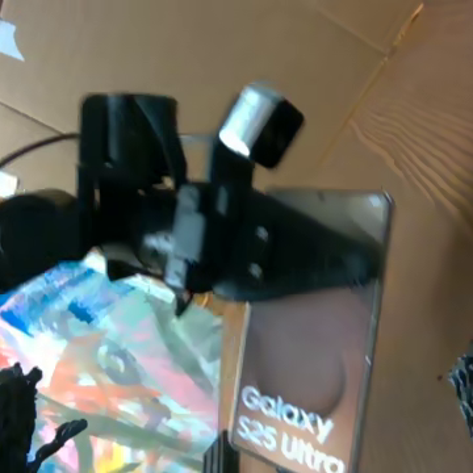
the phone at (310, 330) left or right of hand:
Right.
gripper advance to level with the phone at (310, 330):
12.4cm.
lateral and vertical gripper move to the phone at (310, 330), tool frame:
4.5cm right, 7.7cm down.
